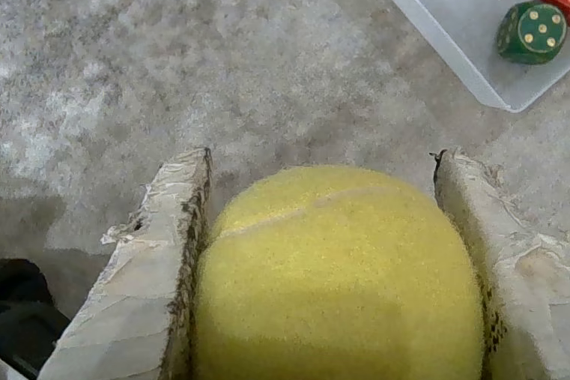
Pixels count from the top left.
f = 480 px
Q1. the green die broader than 8 centimetres
A1. no

Q2. Looking at this photo, what's the depth of the green die?
A2. 45.7 centimetres.

